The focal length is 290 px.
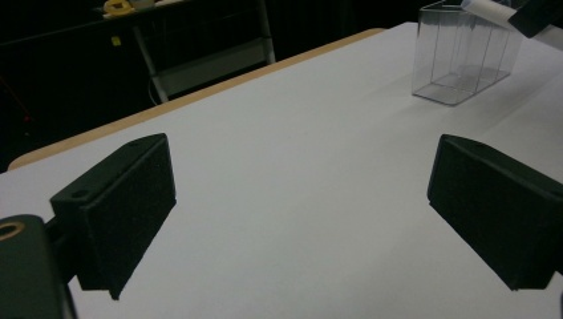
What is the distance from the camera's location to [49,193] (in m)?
0.326

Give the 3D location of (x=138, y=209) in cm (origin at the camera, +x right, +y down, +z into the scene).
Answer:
(-3.6, 1.3, 7.3)

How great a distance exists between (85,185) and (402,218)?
209 mm

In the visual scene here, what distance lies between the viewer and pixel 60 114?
1.696 m

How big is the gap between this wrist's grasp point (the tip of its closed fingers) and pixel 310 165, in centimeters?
18.0

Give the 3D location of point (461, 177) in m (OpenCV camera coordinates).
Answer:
(0.053, 0.005, 0.084)

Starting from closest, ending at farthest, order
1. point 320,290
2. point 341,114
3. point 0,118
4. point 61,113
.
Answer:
point 320,290 < point 341,114 < point 0,118 < point 61,113

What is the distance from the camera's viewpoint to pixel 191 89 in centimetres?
191.5

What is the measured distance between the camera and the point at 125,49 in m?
1.615

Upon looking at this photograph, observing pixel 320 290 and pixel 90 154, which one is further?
pixel 90 154

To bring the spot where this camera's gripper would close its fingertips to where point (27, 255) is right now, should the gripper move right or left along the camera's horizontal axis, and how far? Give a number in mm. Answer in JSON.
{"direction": "left", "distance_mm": 52}

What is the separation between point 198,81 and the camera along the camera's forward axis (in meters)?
1.880

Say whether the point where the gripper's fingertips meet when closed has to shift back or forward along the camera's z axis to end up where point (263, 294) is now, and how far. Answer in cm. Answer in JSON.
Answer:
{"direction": "forward", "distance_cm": 7.5}

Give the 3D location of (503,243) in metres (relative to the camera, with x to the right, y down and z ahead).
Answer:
(0.056, 0.021, 0.072)

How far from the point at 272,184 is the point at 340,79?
10.14 inches

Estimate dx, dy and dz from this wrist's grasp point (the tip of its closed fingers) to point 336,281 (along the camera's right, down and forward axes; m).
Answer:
(0.026, 0.076, 0.074)

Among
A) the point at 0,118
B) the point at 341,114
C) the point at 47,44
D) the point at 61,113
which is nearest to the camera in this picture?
the point at 341,114

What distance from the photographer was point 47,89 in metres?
1.616

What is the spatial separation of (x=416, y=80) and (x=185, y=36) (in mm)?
1761

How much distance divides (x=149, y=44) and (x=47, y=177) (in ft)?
5.311

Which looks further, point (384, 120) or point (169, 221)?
point (384, 120)

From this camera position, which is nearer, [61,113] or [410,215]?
[410,215]

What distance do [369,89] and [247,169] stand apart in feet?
0.732

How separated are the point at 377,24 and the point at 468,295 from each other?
166.2 cm

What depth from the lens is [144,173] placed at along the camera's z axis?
0.075 m

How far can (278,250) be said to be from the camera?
21.3 centimetres

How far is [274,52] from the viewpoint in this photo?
1981mm
